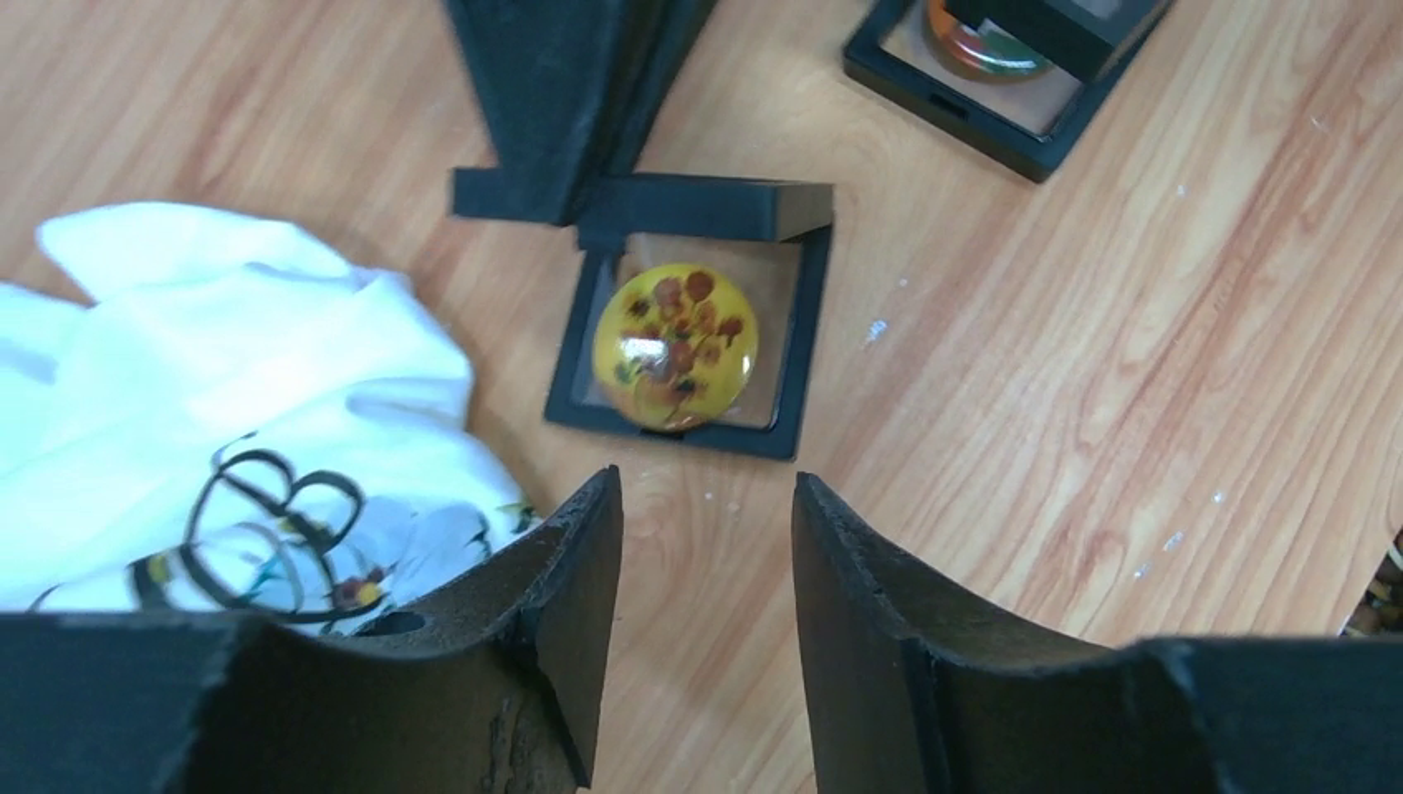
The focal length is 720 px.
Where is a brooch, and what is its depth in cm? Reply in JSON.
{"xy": [675, 348], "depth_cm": 17.9}
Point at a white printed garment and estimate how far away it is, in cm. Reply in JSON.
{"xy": [215, 348], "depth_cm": 19.5}
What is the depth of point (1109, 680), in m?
0.038
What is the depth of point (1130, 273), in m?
0.194
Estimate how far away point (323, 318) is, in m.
0.191
